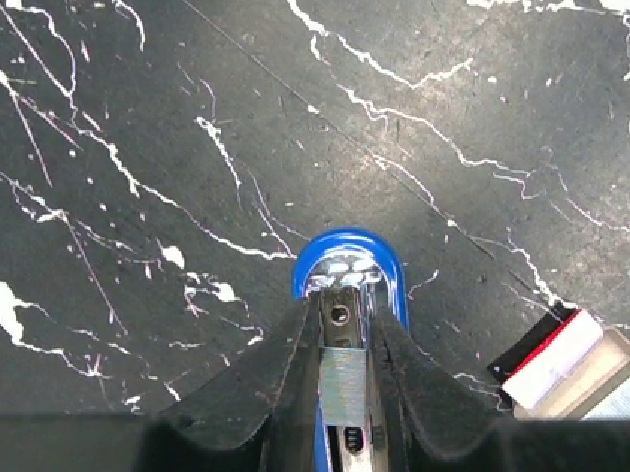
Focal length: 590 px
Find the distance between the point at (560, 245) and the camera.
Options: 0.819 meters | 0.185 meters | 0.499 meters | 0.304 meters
0.185 meters
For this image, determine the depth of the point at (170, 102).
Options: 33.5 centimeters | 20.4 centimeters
20.4 centimeters
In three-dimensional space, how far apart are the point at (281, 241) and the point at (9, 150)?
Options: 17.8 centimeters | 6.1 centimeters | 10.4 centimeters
10.4 centimeters
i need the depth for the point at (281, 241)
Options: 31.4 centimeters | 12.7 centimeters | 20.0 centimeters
20.0 centimeters
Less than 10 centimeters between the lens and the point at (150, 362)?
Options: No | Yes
No
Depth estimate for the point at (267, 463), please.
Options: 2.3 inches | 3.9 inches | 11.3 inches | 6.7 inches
2.3 inches
